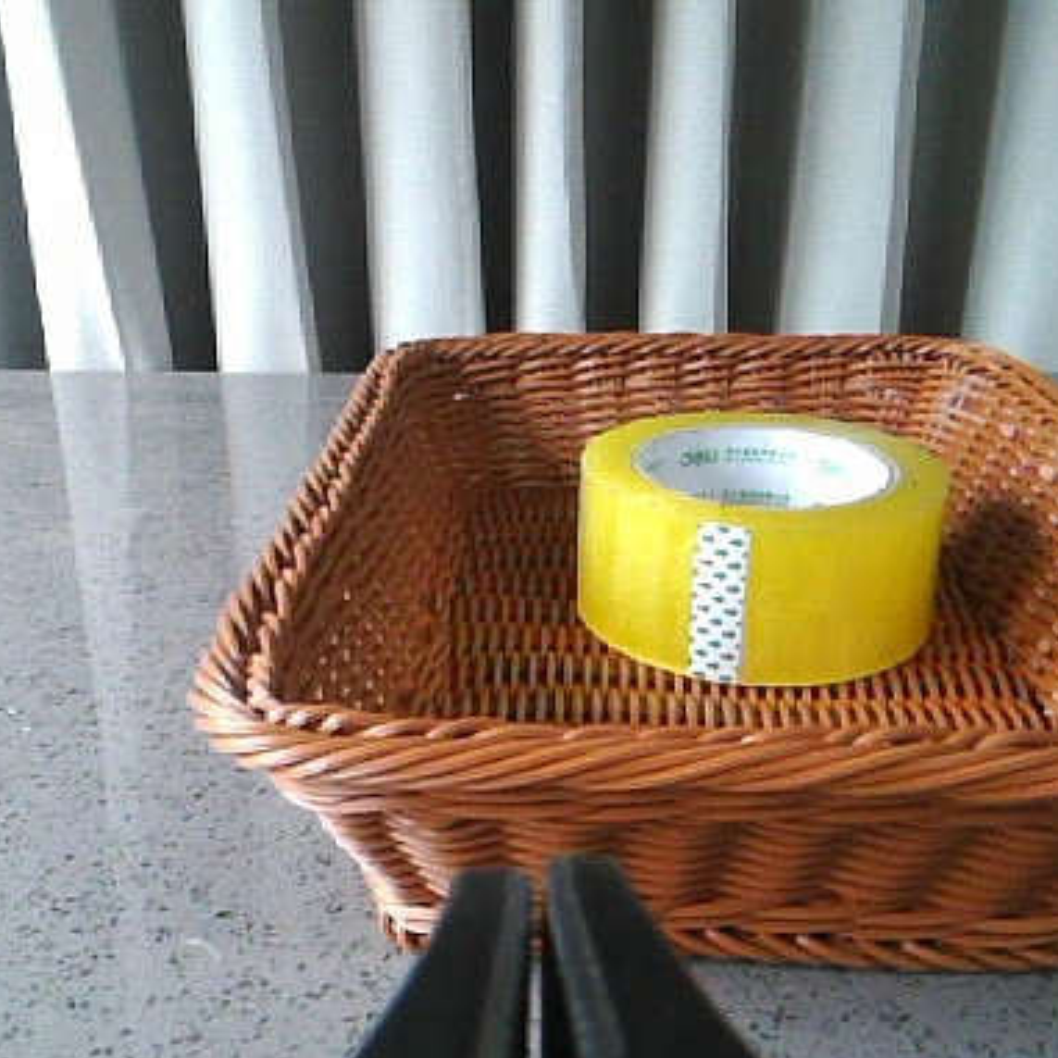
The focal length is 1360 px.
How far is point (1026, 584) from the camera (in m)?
0.422
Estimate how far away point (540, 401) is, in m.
0.542
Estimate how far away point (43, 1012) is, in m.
0.286
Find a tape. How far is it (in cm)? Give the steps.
Location: (759, 548)
Endpoints: (578, 542), (936, 556)
Size in the image = sqrt((936 - 578)^2 + (556 - 542)^2) = 358 px
True size: about 10.7 cm
Depth = focal length * true size / size in the image = 1360 * 10.7 / 358 = 40.6 cm
